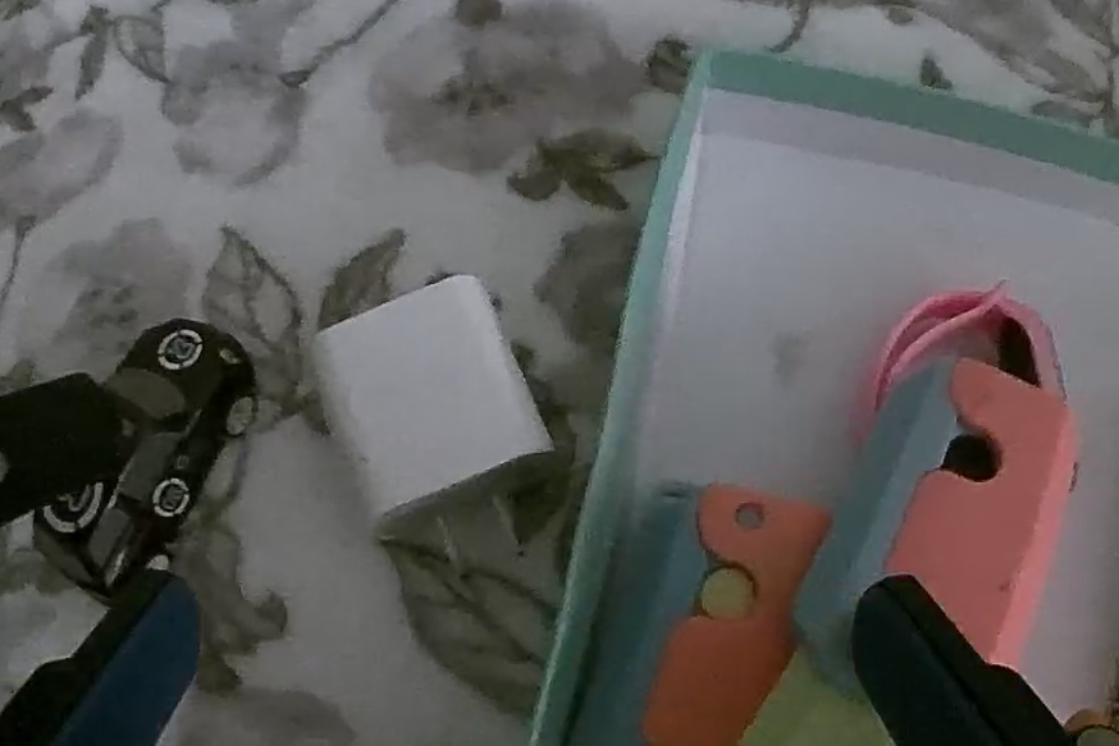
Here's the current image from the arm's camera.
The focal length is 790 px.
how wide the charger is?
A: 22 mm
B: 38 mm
B
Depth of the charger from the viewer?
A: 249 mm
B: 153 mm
B
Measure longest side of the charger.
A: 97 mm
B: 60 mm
B
